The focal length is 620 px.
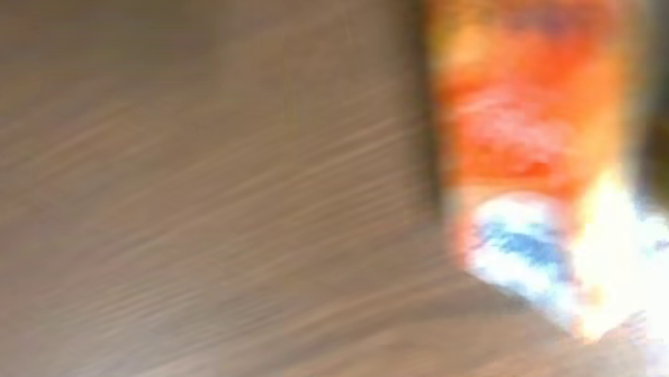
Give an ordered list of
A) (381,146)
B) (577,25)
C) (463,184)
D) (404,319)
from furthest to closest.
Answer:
1. (404,319)
2. (381,146)
3. (463,184)
4. (577,25)

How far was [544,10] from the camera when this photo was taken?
11.1cm

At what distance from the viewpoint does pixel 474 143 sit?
0.136m

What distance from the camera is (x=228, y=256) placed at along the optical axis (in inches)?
7.28

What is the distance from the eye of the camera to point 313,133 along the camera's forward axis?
168mm

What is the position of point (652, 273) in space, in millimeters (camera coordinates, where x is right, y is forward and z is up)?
(96, 176, -26)

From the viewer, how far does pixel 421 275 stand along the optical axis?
18.2 centimetres

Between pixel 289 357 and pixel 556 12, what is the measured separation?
0.135 metres

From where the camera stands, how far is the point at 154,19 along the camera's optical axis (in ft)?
0.524

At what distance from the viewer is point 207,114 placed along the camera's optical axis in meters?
0.168

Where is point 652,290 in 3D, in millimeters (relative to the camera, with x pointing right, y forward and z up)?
(97, 178, -31)

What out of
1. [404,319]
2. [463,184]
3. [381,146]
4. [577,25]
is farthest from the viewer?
[404,319]

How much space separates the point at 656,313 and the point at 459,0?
0.394 ft

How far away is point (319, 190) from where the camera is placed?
17.4 cm

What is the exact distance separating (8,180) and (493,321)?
147mm

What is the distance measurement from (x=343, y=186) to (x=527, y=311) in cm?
7.0

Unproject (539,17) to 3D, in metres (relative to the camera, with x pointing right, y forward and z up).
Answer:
(0.038, 0.112, 0.032)

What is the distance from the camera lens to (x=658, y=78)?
0.112 m

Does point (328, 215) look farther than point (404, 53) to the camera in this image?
Yes

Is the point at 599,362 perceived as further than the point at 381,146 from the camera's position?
Yes

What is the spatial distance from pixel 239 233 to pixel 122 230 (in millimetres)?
34

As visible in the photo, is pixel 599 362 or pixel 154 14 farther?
pixel 599 362
